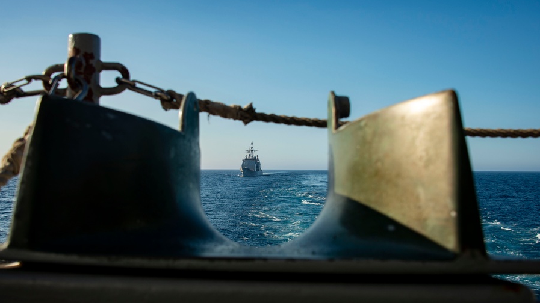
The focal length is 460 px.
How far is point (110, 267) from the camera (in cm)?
52.2
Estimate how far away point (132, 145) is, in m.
0.601
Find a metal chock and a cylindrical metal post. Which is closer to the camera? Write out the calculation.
Metal chock: pixel (109, 187), depth: about 57.3 cm
Cylindrical metal post: pixel (87, 63), depth: about 86.7 cm
Compare the depths: 57.3 < 86.7
Closer to the camera: metal chock
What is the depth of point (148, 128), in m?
0.625
